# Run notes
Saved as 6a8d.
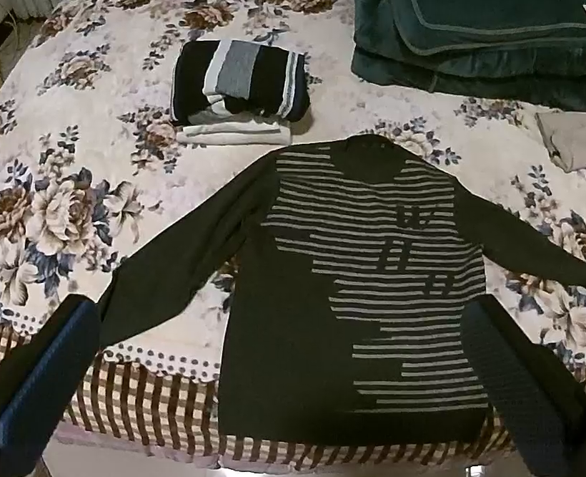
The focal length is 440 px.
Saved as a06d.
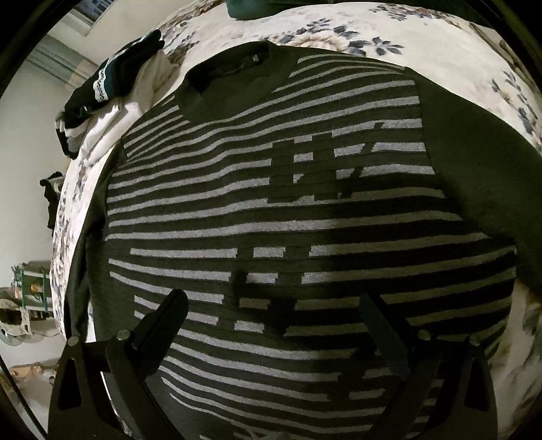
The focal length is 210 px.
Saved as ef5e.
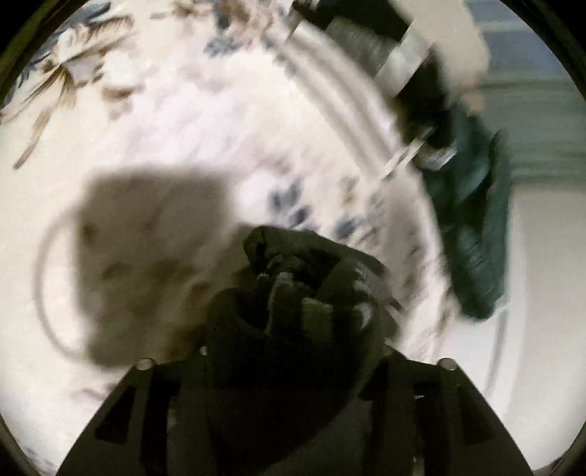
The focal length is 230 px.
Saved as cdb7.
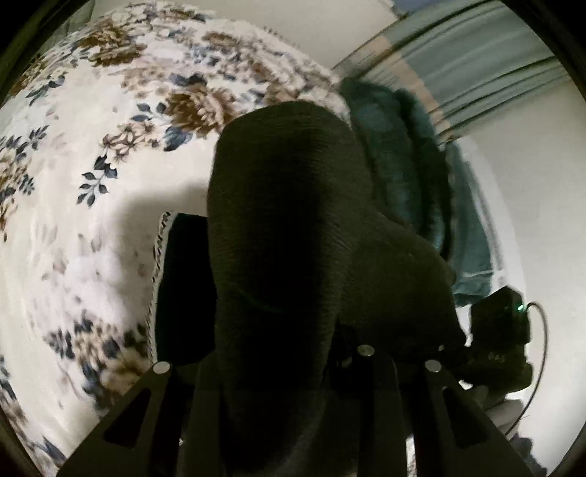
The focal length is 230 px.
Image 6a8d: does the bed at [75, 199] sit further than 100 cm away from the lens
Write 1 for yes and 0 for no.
0
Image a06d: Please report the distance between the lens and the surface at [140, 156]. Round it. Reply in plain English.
The surface at [140, 156] appears at a camera distance of 23 cm.
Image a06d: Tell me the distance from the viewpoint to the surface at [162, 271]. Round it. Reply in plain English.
In camera coordinates, the surface at [162, 271] has a depth of 18 cm.
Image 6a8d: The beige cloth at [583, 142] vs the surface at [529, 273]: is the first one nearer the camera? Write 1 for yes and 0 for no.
0
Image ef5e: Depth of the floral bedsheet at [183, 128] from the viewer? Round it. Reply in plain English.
Looking through the camera, the floral bedsheet at [183, 128] is about 13 cm away.
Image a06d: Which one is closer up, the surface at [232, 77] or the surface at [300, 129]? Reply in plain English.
Of the surface at [232, 77] and the surface at [300, 129], the one in front from the camera's view is the surface at [300, 129].
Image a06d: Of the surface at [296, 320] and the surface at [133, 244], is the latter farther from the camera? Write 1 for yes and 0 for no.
1
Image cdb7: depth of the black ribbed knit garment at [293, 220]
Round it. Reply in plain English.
The camera sees the black ribbed knit garment at [293, 220] at a depth of 7 cm.
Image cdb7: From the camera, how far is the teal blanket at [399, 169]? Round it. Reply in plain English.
The z-distance from the camera to the teal blanket at [399, 169] is 48 cm.
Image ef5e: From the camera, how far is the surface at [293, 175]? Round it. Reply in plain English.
From where the picture was taken, the surface at [293, 175] is about 20 cm away.
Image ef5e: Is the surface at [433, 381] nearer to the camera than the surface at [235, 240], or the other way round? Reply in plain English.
For the surface at [235, 240] versus the surface at [433, 381], closer to the camera is the surface at [433, 381].
